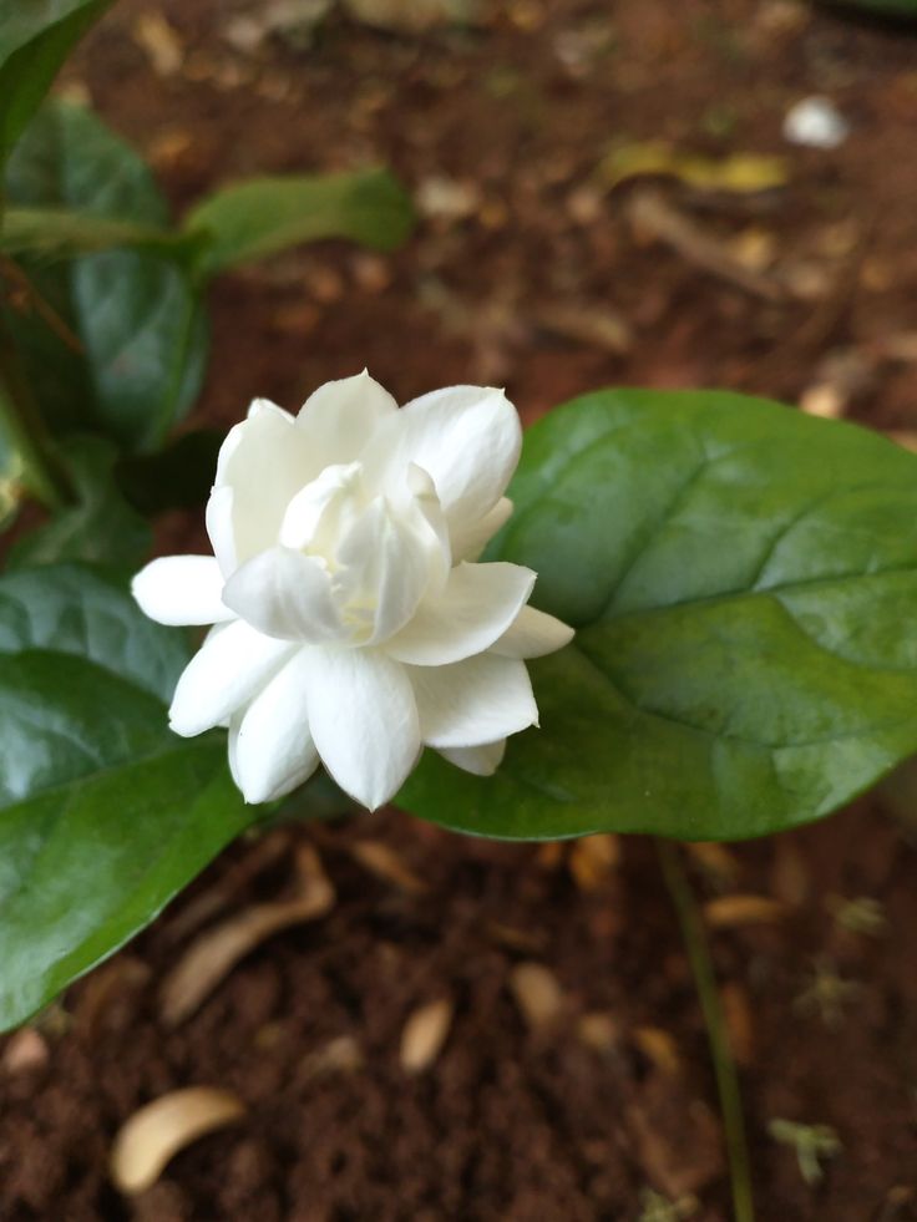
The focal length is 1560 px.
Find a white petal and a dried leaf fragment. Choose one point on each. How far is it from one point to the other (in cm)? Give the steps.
White petal: pixel (363, 721), depth ≈ 13.5 cm
Dried leaf fragment: pixel (241, 941), depth ≈ 20.6 cm
Gap across the image ≈ 4.0 cm
Depth gap = 20.6 - 13.5 = 7.1 cm
Distance = √(gap across the image² + depth gap²) = √(4.0² + 7.1²) = 8.1 cm
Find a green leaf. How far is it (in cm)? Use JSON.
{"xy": [299, 214], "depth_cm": 21.7}
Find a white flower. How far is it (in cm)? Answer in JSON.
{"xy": [358, 592], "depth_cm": 13.2}
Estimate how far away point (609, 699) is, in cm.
15.3
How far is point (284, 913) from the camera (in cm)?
21.0
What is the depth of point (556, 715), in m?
0.153
